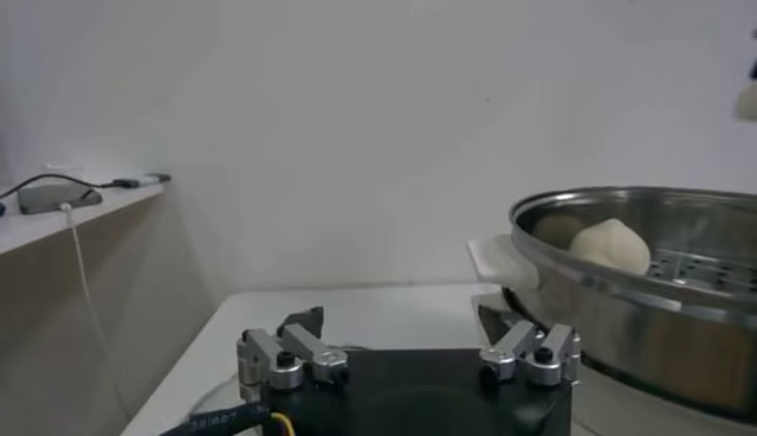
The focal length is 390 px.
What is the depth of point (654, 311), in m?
0.22
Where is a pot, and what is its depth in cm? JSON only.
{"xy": [664, 322], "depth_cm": 22.0}
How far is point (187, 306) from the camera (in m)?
0.73
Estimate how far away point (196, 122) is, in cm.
63.4
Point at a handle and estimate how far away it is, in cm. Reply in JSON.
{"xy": [503, 268], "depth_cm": 30.6}
